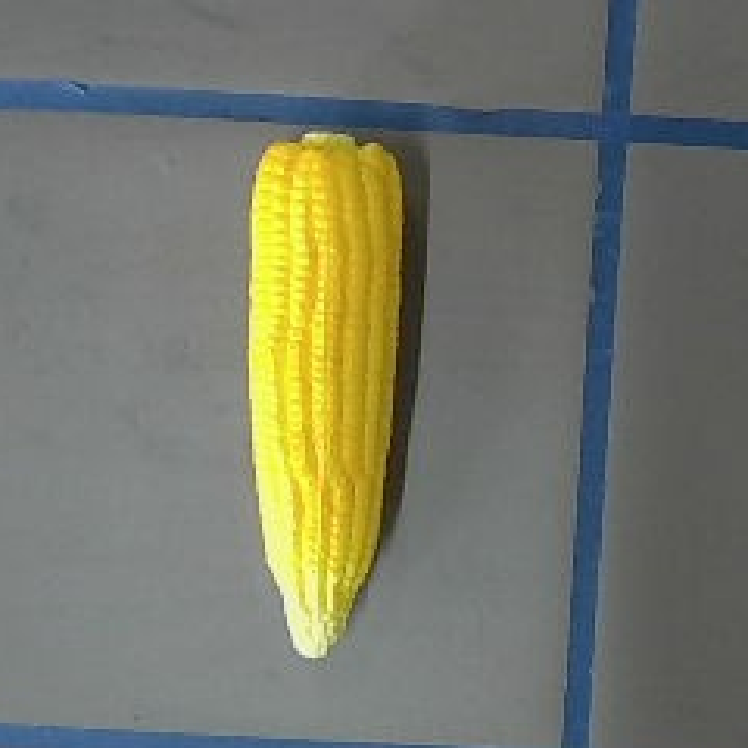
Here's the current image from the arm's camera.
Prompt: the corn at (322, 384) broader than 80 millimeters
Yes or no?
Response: no

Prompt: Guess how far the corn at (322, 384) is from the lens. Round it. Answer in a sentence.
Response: The distance between the lens and the corn at (322, 384) is 48 centimeters.

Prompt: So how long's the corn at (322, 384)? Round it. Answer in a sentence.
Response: In real life, the corn at (322, 384) is about 18 centimeters long.

